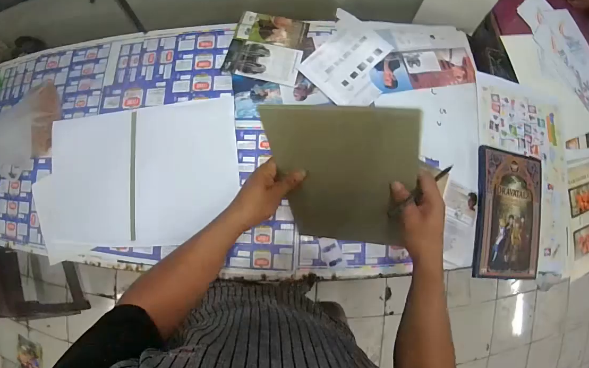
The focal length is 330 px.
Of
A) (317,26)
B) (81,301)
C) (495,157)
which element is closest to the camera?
(495,157)

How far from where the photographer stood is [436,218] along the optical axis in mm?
406

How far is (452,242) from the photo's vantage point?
636mm

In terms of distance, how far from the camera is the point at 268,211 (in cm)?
47.0

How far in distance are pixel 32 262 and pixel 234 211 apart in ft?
5.216

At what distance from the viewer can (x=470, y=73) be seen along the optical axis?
72.7 centimetres

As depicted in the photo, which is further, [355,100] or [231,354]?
[355,100]

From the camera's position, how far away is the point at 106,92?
70.0 cm

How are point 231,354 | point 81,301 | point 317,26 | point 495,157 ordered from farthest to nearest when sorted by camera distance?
point 81,301
point 317,26
point 495,157
point 231,354

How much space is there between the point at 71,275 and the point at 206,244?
115.5cm

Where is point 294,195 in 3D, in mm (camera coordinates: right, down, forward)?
(0, 18, 533)

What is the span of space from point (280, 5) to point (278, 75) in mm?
206

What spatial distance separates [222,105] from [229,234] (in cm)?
35.8

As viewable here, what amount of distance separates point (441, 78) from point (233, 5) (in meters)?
0.556

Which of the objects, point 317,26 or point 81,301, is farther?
point 81,301

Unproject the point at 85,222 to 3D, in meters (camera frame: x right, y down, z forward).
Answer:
(-0.473, 0.100, 0.637)

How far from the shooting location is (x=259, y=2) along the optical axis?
0.725 m

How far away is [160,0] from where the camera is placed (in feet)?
2.241

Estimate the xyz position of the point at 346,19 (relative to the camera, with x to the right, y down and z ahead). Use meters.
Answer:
(0.143, -0.413, 0.754)

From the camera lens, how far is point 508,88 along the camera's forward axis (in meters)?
0.720

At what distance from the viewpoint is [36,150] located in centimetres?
62.3

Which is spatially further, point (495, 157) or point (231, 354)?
point (495, 157)

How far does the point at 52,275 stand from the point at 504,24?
2.144 m
